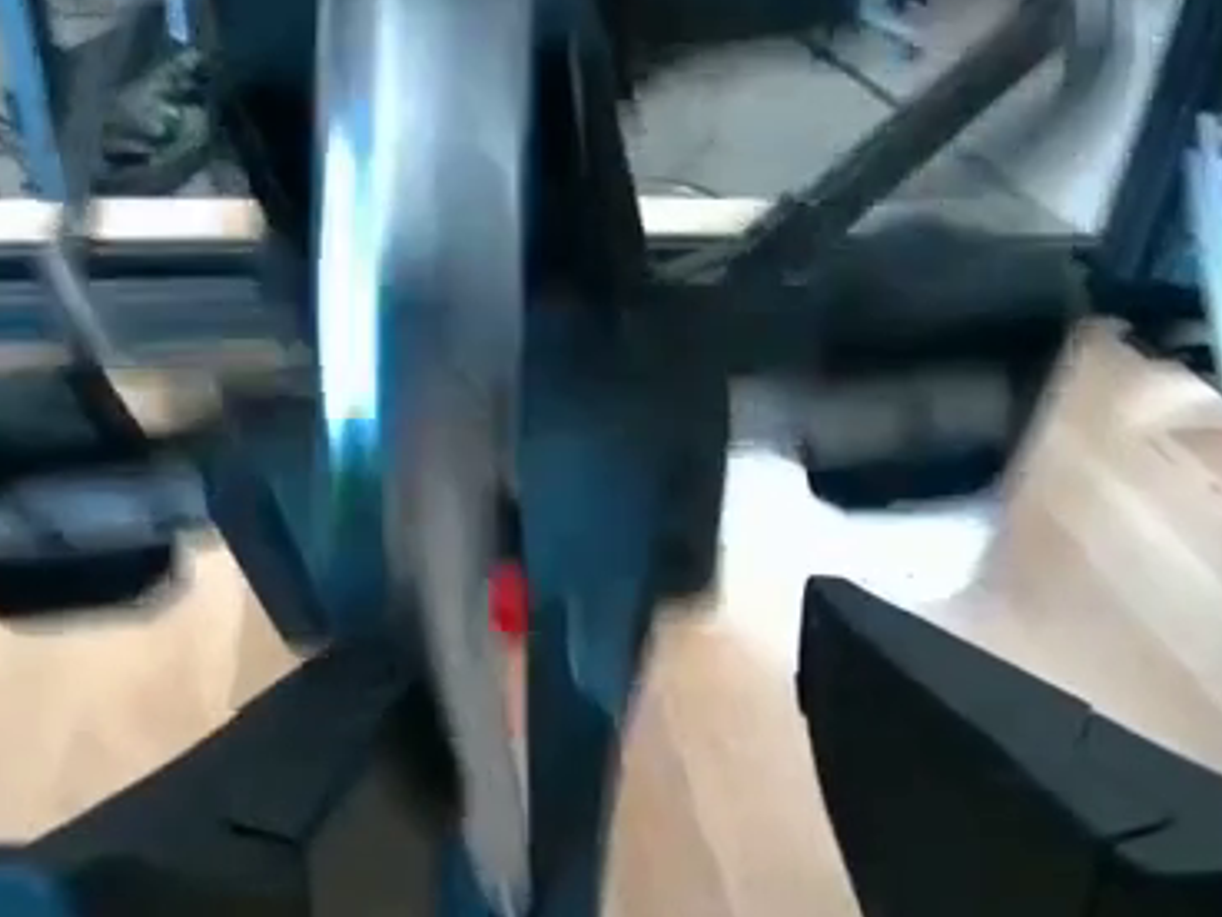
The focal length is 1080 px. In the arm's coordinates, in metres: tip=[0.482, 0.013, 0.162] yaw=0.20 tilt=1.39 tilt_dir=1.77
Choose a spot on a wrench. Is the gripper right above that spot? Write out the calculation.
Wrench: pixel (410, 333)
Spot straight below the gripper: (628, 839)
Gap right in the picture ≈ -0.024 m
Gap up in the picture ≈ 0.011 m
Picture right, in the arm's axes = (cos(yaw), sin(yaw)) = (cos(0.20), sin(0.20)) = (0.980, 0.199)
Picture up, in the arm's axes = (-sin(yaw), cos(yaw)) = (-0.199, 0.980)
Move = gap right · picture right + gap up · picture up = -0.024 · (0.980, 0.199) + 0.011 · (-0.199, 0.980) = (-0.026, 0.006) m
Target = tip + move = (0.482, 0.013) + (-0.026, 0.006) = (0.456, 0.019) m
Distance to move = √((-0.026)² + 0.006²) = 0.027 m
Lined up (within 0.02 m)? 0.027 ≥ 0.02, so no
